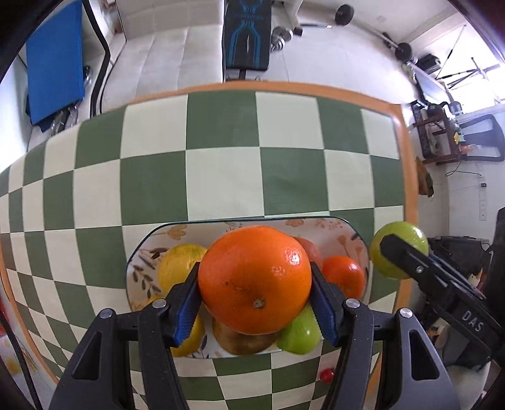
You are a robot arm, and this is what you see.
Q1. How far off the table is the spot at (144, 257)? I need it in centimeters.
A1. Its height is 2.1 centimetres.

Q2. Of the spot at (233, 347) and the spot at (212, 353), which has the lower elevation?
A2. The spot at (212, 353) is lower.

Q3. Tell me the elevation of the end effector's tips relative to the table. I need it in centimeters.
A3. The drop is 6.9 centimetres.

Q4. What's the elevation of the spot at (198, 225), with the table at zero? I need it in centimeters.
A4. It's 2.5 centimetres up.

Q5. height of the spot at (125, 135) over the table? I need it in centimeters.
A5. Its height is 0.0 centimetres.

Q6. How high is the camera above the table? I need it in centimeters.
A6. The camera is at 19.6 centimetres.

